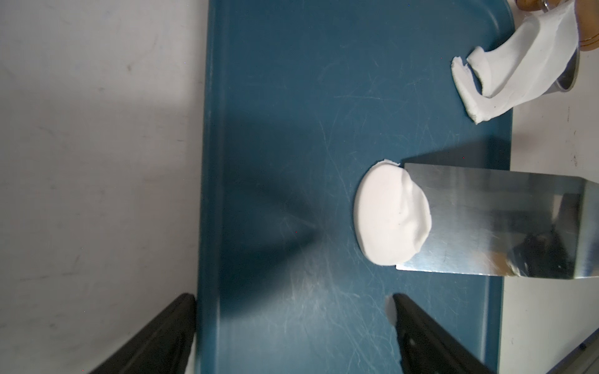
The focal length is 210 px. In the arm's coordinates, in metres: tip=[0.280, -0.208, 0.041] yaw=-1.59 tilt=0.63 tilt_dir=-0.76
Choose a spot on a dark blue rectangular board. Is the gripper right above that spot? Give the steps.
Dark blue rectangular board: at (331, 94)
Where the gripper would land: (278, 280)
Error right in the picture ≈ 0.034 m
Error up in the picture ≈ 0.100 m
Picture right, in the arm's axes = (cos(yaw), sin(yaw)) = (cos(-1.59), sin(-1.59)) = (-0.019, -1.000)
Picture up, in the arm's axes = (-sin(yaw), cos(yaw)) = (1.000, -0.019)
Move = error right * picture right + error up * picture up = 0.034 * (-0.019, -1.000) + 0.100 * (1.000, -0.019) = (0.099, -0.036) m
Goal = tip + move = (0.280, -0.208) + (0.099, -0.036) = (0.379, -0.244) m
Distance to move = sqrt(0.099^2 + (-0.036)^2) = 0.105 m
Lined up (within 0.02 m)? 0.105 >= 0.02, so no
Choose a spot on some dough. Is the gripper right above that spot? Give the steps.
Dough: at (392, 211)
Where the gripper would land: (278, 280)
Error right in the picture ≈ 0.080 m
Error up in the picture ≈ 0.031 m
Picture right, in the arm's axes = (cos(yaw), sin(yaw)) = (cos(-1.59), sin(-1.59)) = (-0.019, -1.000)
Picture up, in the arm's axes = (-sin(yaw), cos(yaw)) = (1.000, -0.019)
Move = error right * picture right + error up * picture up = 0.080 * (-0.019, -1.000) + 0.031 * (1.000, -0.019) = (0.029, -0.081) m
Goal = tip + move = (0.280, -0.208) + (0.029, -0.081) = (0.309, -0.289) m
Distance to move = sqrt(0.029^2 + (-0.081)^2) = 0.086 m
Lined up (within 0.02 m)? 0.086 >= 0.02, so no
